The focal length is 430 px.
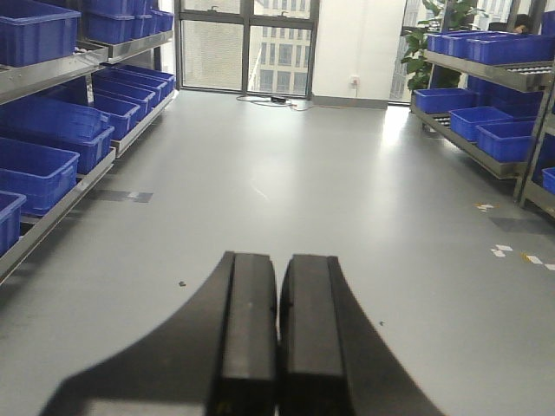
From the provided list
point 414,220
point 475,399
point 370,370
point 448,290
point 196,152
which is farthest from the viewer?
point 196,152

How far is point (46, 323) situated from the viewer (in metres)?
1.320

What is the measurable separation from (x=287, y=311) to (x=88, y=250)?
6.017ft

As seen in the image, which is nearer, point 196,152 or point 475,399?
point 475,399

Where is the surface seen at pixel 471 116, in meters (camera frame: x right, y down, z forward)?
(1.612, -0.581, 3.479)

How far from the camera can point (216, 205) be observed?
2.296 metres

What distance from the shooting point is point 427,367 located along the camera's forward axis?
1297 millimetres

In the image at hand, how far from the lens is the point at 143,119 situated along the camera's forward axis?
2.969m

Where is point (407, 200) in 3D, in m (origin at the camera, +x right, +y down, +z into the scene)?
(0.803, 0.072, 2.535)

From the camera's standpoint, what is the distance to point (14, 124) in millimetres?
1943

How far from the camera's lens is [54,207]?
1.687 meters

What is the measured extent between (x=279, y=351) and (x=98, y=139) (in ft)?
7.019

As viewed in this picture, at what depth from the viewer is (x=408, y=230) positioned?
2169 mm

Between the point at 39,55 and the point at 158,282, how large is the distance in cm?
93.5

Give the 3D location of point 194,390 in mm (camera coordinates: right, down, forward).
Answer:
(-12, 31, 65)

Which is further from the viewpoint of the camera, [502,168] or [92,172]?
[502,168]

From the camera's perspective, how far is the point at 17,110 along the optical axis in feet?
6.362

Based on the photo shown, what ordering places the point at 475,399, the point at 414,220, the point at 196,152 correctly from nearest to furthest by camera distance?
1. the point at 475,399
2. the point at 414,220
3. the point at 196,152

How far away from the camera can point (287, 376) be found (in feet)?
0.254

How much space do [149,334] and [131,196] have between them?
7.785 ft

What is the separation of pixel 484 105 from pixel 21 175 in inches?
148.71

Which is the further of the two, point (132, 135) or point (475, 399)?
point (132, 135)

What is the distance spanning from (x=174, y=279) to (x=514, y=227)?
181.5 centimetres
